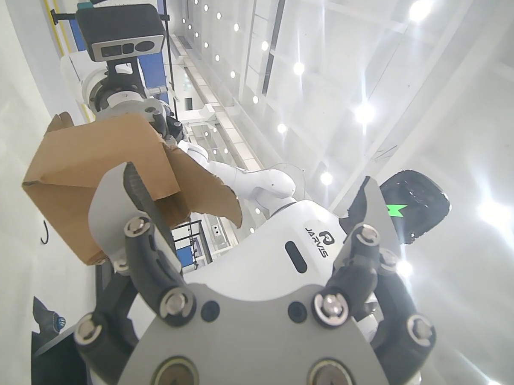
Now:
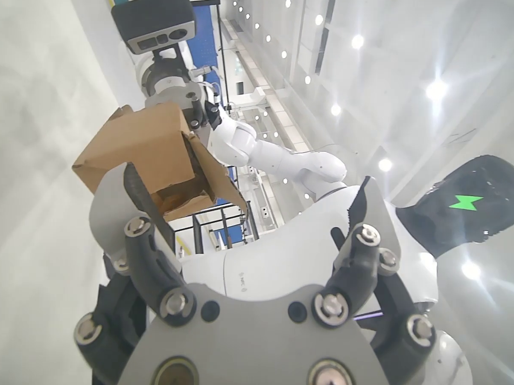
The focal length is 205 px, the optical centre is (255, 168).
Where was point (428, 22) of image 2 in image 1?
[356, 56]
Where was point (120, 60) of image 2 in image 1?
[52, 68]
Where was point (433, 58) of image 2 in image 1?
[361, 86]
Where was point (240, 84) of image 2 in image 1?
[189, 99]
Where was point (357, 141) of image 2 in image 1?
[301, 157]
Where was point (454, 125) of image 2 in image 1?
[379, 142]
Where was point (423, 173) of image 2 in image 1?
[357, 184]
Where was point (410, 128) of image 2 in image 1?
[345, 145]
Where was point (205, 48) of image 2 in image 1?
[152, 62]
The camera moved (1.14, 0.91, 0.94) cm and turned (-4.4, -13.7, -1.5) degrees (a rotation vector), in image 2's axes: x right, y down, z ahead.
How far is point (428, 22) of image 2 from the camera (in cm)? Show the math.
Same point in image 1: (356, 56)
Lens distortion: too large to triangulate
Estimated depth ≈ 313.6 cm
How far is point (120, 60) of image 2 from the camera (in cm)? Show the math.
Same point in image 1: (52, 68)
Lens distortion: too large to triangulate
Estimated depth ≈ 218.5 cm
